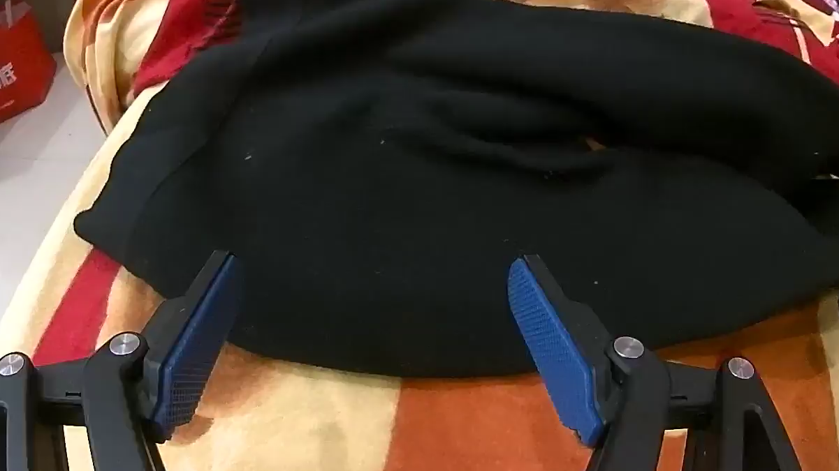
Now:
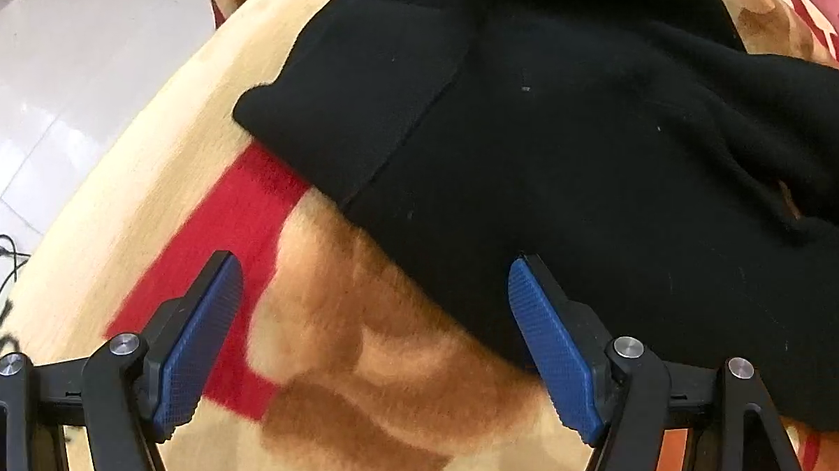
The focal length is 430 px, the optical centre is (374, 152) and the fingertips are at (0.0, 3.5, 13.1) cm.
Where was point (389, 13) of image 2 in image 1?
[142, 143]
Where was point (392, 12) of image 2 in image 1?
[144, 142]
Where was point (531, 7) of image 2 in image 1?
[272, 91]
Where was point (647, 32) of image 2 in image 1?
[388, 61]
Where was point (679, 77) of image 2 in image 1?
[410, 91]
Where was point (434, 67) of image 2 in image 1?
[160, 170]
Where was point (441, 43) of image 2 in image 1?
[167, 154]
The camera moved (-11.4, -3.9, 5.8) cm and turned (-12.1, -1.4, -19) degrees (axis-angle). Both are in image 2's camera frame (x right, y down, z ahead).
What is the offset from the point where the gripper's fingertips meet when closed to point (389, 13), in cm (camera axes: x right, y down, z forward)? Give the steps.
In image 1: (142, 143)
Lens distortion: too large to triangulate
Estimated depth ≈ 14.9 cm
Right of the camera ≈ 0.5 cm
Down from the camera ≈ -5.0 cm
Offset = (right, down, depth) − fingertips = (0.5, -5.0, 14.9) − (0.0, 3.5, 13.1) = (0.5, -8.5, 1.8) cm
Between the fingers? no
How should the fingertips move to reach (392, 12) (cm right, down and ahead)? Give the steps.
In image 1: (144, 142)
Lens distortion: too large to triangulate
Estimated depth ≈ 14.9 cm
Right of the camera ≈ 0.7 cm
Down from the camera ≈ -5.0 cm
Offset = (right, down, depth) − fingertips = (0.7, -5.0, 14.9) − (0.0, 3.5, 13.1) = (0.7, -8.5, 1.8) cm
Between the fingers? no
